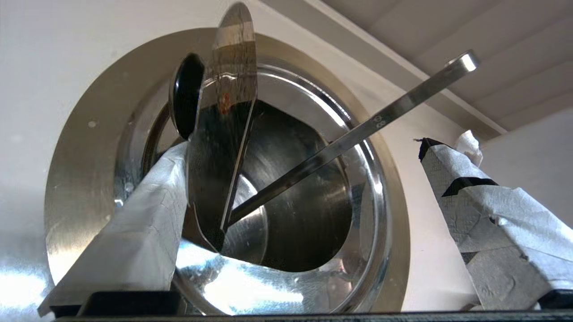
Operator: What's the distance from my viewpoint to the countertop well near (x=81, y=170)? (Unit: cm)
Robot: 15.8 cm
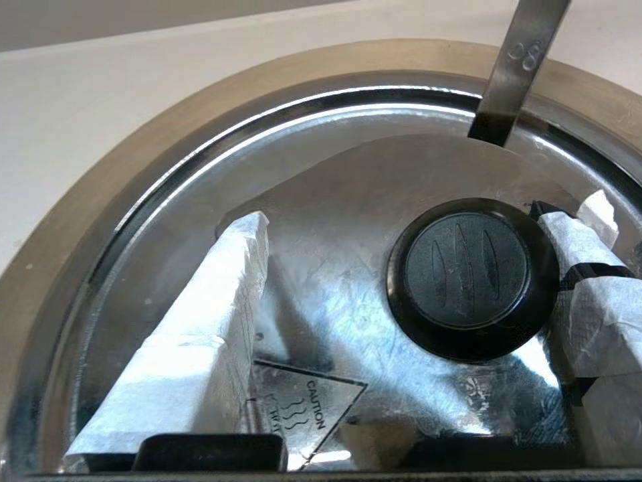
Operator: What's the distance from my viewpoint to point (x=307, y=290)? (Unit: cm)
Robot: 13.2 cm
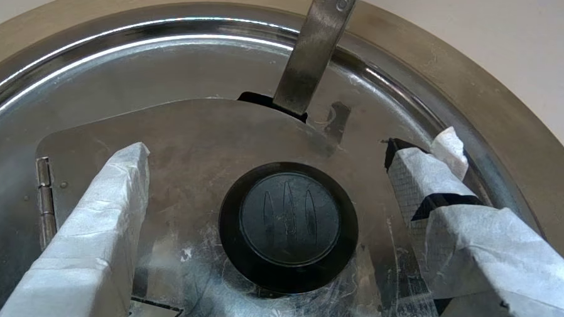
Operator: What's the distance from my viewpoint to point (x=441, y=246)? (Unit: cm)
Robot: 6.9 cm
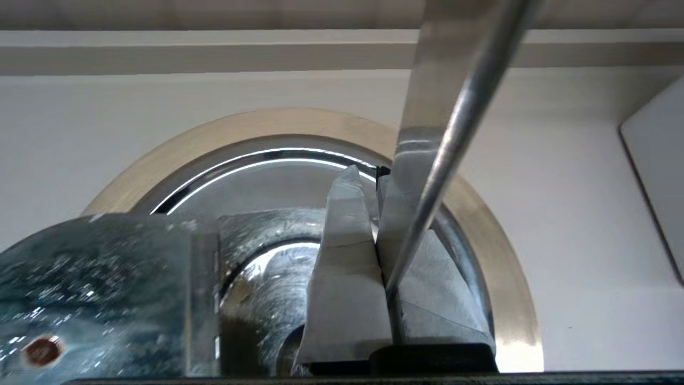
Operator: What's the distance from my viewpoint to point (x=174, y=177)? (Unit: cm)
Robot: 22.7 cm
